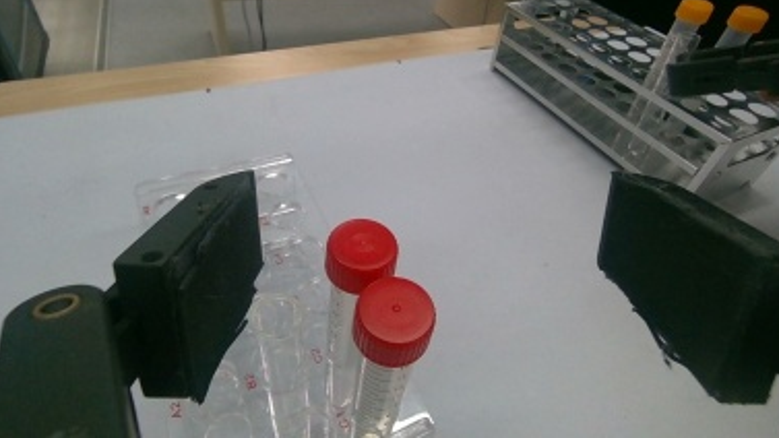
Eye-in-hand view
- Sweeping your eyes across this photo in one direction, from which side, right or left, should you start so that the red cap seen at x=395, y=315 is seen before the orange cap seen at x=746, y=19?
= left
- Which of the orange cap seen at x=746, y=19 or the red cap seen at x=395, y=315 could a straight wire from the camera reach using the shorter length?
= the red cap
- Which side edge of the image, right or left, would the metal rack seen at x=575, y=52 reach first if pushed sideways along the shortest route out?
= right
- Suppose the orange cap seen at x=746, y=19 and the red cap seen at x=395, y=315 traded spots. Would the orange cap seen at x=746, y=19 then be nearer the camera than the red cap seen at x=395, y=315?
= yes
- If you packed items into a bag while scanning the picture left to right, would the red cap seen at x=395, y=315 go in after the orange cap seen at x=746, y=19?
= no
